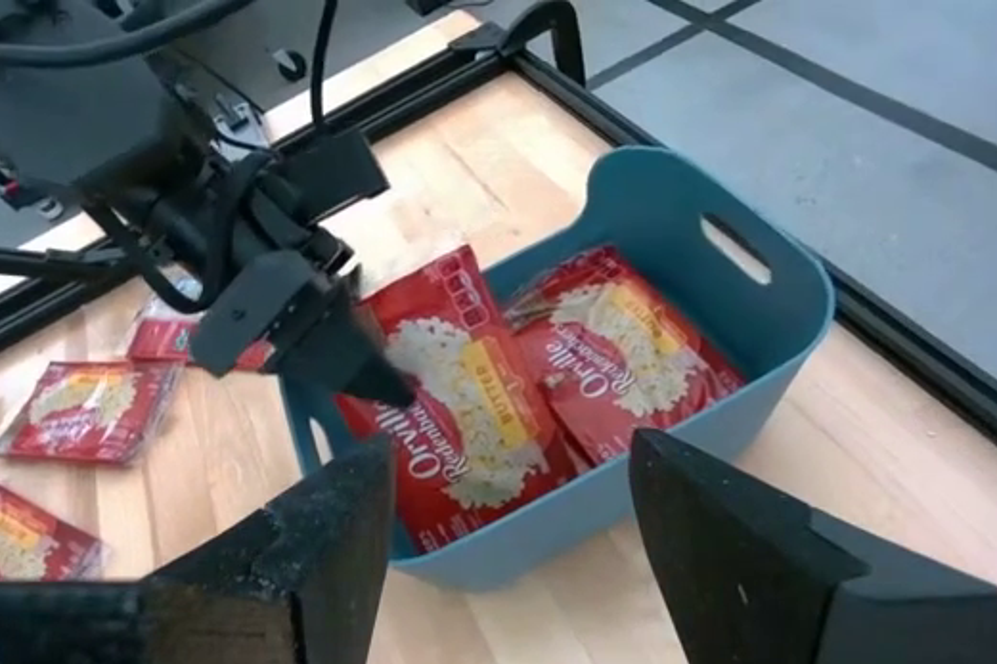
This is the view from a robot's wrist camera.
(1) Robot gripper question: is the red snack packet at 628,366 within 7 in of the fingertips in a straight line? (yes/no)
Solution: No.
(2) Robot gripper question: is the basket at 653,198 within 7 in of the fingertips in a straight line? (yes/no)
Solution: No.
